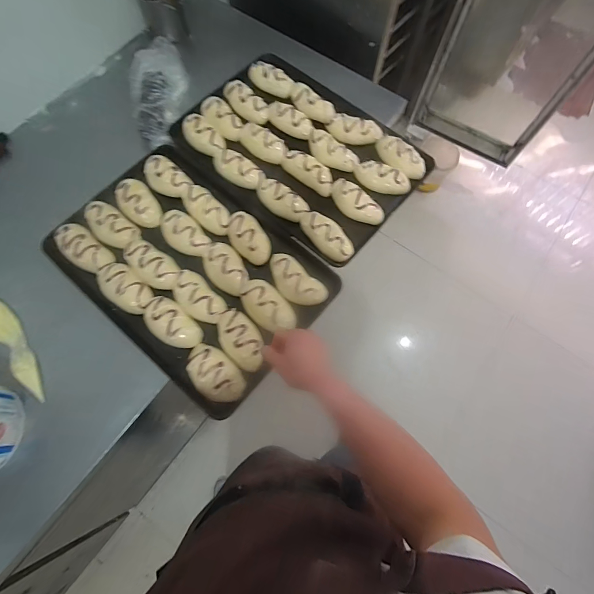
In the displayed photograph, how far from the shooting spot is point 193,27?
3.435 feet

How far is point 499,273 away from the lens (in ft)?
6.274

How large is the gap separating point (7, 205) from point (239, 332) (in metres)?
0.714

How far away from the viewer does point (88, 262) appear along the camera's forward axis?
0.761 meters

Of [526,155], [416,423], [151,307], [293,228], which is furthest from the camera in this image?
[526,155]

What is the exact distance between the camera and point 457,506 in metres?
0.382

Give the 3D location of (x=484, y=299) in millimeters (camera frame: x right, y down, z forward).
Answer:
(972, 10, 1781)

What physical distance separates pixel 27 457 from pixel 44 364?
7.23 inches

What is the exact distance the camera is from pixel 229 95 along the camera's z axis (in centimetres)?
92.5

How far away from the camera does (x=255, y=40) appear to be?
1.134 meters

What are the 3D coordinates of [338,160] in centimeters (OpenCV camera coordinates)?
(10.3, -34.2, 86.5)

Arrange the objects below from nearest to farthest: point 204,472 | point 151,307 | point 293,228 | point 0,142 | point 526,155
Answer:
point 151,307, point 293,228, point 0,142, point 204,472, point 526,155

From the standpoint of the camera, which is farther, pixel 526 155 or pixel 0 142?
pixel 526 155

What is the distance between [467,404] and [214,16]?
1.727m

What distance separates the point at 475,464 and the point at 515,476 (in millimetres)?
153

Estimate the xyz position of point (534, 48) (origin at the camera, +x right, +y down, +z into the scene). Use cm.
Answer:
(136.0, -142.6, 197.1)

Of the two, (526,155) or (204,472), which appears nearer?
(204,472)

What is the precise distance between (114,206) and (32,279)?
25.6cm

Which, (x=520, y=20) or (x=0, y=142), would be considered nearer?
(x=0, y=142)

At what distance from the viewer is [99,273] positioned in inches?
29.64

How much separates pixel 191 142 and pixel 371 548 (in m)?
0.904

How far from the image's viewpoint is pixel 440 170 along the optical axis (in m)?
1.747

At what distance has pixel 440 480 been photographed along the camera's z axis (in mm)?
403
